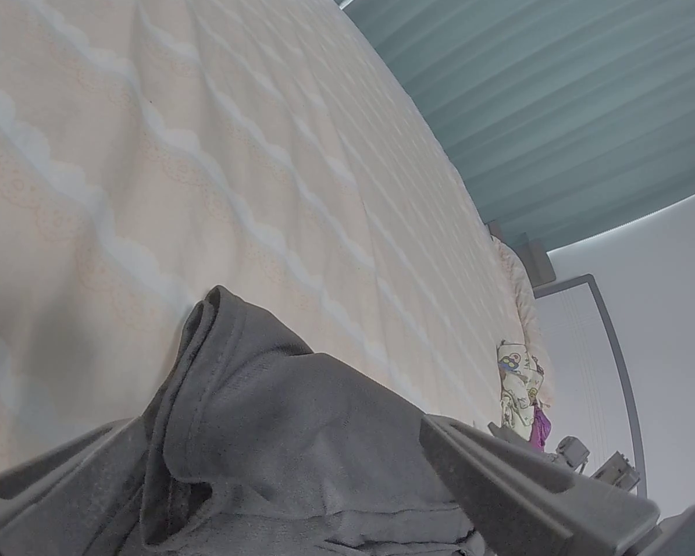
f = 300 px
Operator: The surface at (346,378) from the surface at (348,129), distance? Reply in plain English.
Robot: Straight line: 335 millimeters.
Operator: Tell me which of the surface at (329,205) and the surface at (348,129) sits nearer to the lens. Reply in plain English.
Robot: The surface at (329,205), I think.
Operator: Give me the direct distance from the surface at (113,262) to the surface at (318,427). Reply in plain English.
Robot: 144 millimeters
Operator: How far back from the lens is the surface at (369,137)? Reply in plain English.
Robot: Somewhere near 454 millimeters.
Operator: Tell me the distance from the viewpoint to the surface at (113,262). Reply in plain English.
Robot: Around 108 millimeters.
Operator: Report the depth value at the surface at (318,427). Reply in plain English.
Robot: Its depth is about 169 millimeters.
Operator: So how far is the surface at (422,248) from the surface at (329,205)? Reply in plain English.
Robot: About 234 millimeters, straight-line.
